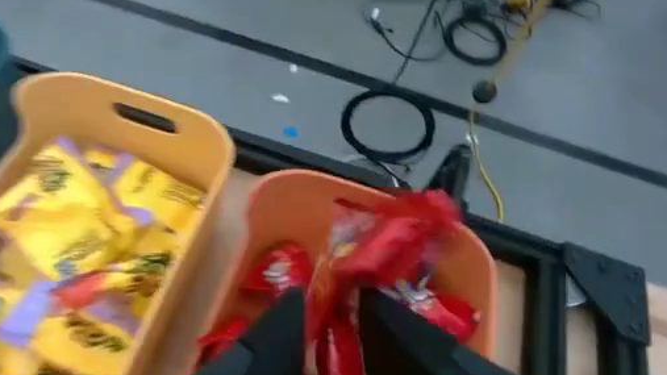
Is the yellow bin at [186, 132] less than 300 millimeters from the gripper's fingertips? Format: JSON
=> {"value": true}
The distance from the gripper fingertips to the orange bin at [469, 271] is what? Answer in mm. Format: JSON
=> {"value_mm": 161}
